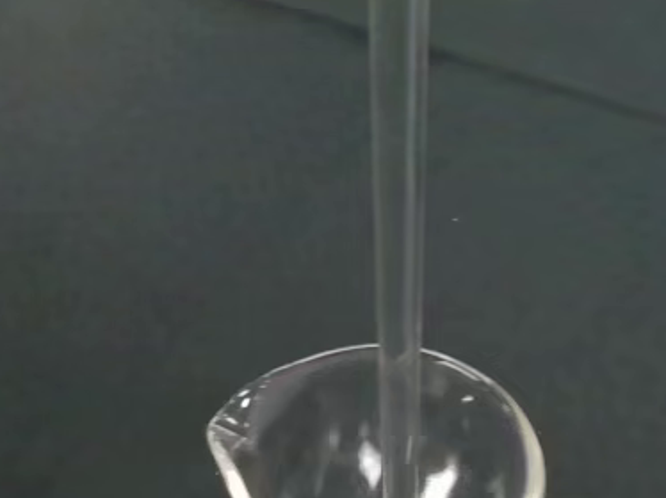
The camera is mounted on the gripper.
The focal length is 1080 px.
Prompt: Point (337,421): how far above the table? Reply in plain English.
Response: Measured up from the table, point (337,421) is at 7.8 centimetres.

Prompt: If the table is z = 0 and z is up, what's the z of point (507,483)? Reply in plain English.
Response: Point (507,483) is 8.5 centimetres above the table.

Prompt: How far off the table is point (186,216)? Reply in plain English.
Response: Relative to the table, the height of point (186,216) is 0.0 centimetres.

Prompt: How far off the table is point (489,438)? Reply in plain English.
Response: Measured up from the table, point (489,438) is at 8.8 centimetres.

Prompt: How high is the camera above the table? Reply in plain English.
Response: The camera is 28.5 centimetres above the table.

